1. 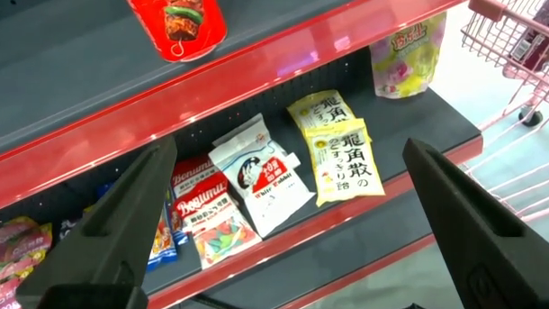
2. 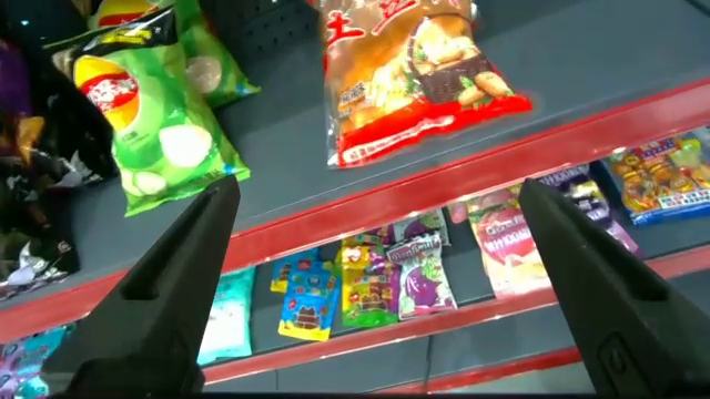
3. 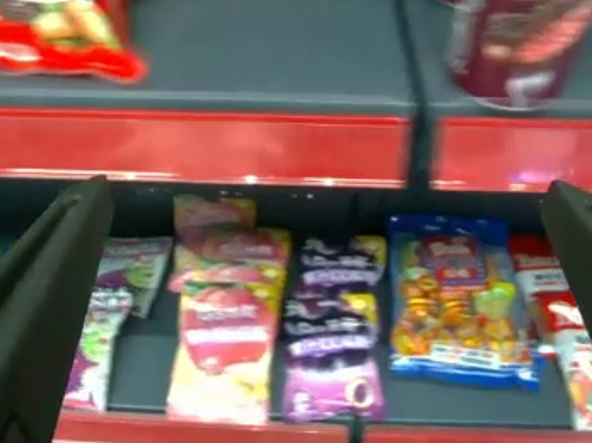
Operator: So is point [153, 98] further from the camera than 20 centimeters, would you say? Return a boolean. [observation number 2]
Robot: True
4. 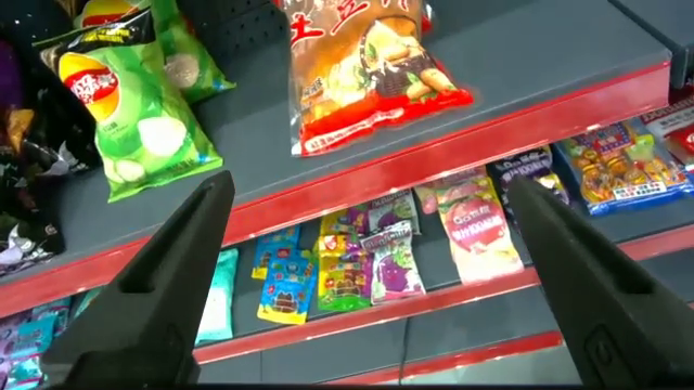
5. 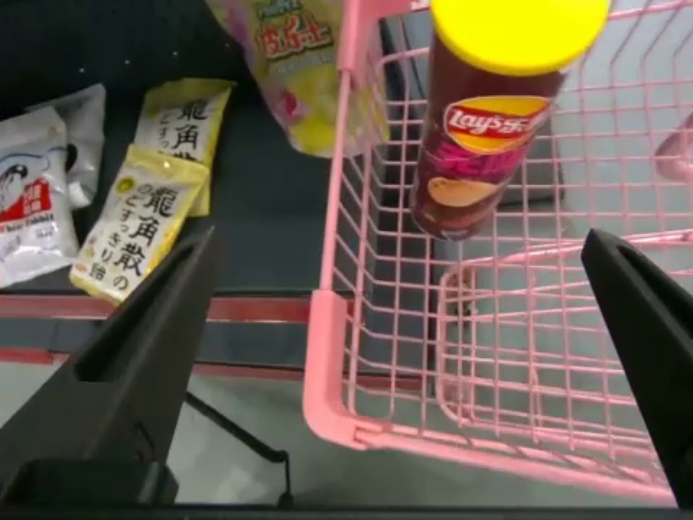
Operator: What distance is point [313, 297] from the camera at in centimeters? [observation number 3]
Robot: 70.4
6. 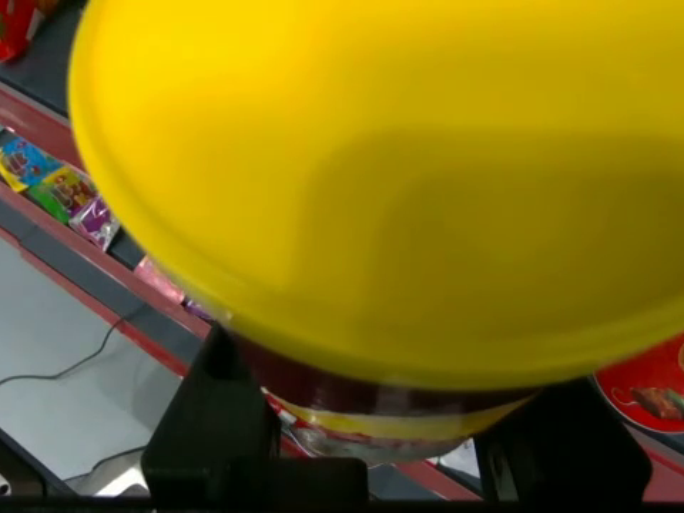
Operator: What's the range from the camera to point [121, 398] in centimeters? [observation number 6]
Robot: 116.5
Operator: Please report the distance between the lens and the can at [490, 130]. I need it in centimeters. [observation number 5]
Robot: 22.5
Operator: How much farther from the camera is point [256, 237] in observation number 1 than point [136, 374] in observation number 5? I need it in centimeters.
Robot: 50.8
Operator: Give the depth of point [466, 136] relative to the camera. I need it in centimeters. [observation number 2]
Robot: 32.1
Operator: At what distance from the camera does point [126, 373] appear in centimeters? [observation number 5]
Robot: 7.9
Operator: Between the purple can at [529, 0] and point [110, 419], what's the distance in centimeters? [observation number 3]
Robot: 57.0
